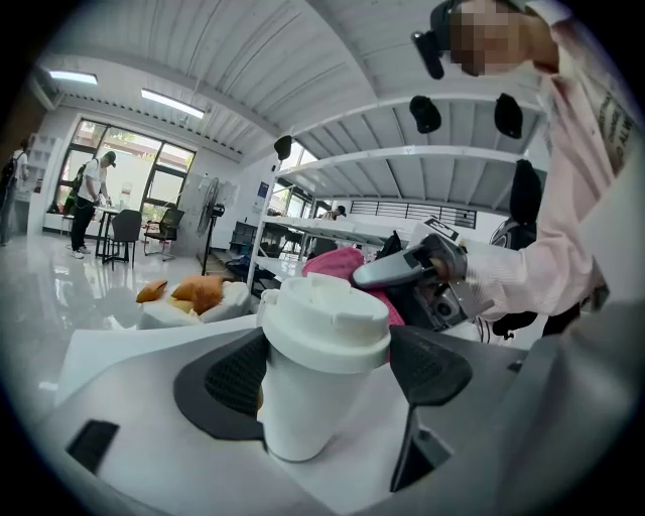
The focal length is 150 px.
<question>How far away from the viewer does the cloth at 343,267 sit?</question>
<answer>162 mm</answer>
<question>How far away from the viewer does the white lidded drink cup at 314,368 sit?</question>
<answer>55 mm</answer>
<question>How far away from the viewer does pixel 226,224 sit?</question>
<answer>3468 mm</answer>
